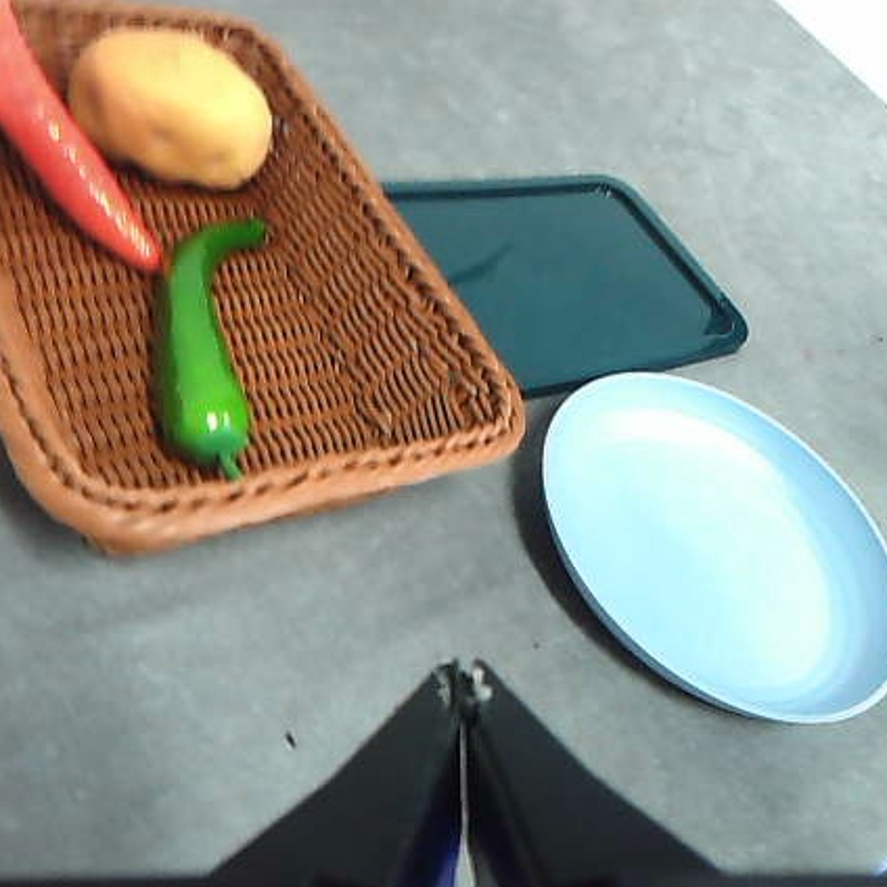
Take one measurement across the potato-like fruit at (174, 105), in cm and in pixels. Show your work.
True size ≈ 8.9 cm
Edges: (70, 89), (272, 121)
Size in pixels = √((272 - 70)² + (121 - 89)²) = 205 px
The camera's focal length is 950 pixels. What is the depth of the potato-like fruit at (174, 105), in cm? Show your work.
Distance = focal length · true size / size in pixels = 950 · 8.9 / 205 = 41.2 cm
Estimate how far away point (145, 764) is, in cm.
31.0
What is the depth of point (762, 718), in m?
0.41
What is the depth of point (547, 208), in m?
0.61
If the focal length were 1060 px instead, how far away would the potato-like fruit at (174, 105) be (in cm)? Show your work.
Distance = focal length · true size / size in pixels = 1060 · 8.9 / 205 = 46.0 cm
